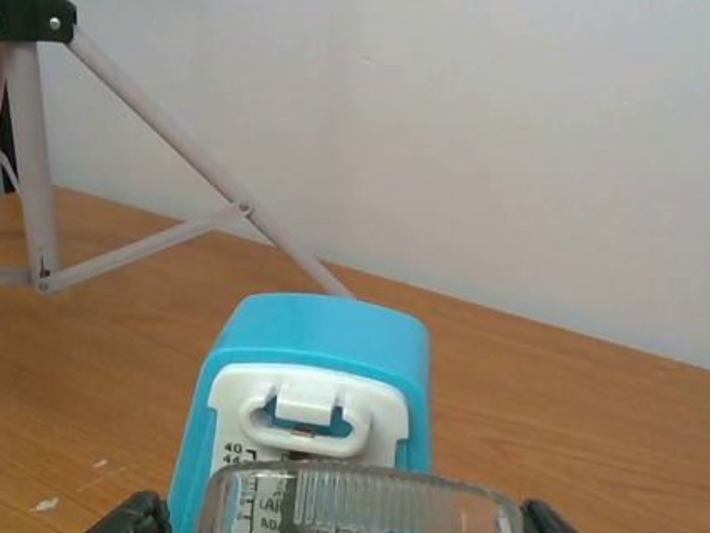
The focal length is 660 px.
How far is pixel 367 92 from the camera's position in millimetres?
592

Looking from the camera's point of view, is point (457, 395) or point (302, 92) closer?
point (457, 395)

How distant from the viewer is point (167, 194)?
2.403ft

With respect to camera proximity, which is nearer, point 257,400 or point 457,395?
point 257,400

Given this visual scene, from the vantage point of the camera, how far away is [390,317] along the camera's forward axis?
12.3cm

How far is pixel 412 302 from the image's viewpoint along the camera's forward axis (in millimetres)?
588

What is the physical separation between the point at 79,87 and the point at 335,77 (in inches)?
12.94

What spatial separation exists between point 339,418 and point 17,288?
0.510 m

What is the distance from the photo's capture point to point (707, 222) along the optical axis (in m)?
0.508

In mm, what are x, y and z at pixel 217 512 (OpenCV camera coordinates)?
(-16, 28, 72)

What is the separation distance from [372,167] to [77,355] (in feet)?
1.012

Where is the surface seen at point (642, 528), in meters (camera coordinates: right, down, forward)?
(0.158, 0.145, 0.355)

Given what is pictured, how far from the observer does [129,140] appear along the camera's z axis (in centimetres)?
73.2

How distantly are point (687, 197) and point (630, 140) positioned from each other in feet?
0.199

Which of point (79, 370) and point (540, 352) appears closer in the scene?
point (79, 370)

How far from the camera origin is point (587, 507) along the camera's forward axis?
1.200ft

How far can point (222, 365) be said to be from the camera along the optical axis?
10.9 cm
